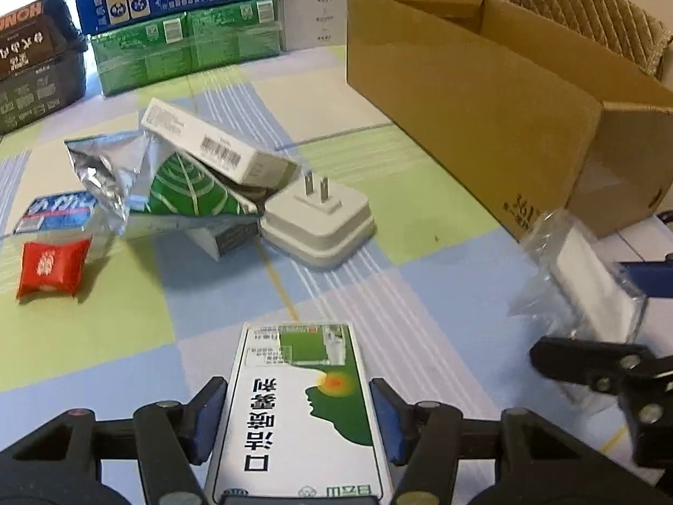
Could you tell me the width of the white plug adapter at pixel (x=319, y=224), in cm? My estimate is 6.7 centimeters.
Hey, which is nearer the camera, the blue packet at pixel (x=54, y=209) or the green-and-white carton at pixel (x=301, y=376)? Pretty sure it's the green-and-white carton.
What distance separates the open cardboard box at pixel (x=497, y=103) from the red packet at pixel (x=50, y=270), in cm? That's roughly 33.4 centimeters.
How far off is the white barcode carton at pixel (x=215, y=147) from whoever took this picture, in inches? It's roughly 10.5 inches from the lens.
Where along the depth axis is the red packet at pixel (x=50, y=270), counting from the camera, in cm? About 24.4 centimeters.
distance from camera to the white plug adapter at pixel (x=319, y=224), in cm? Around 25.2 centimeters.
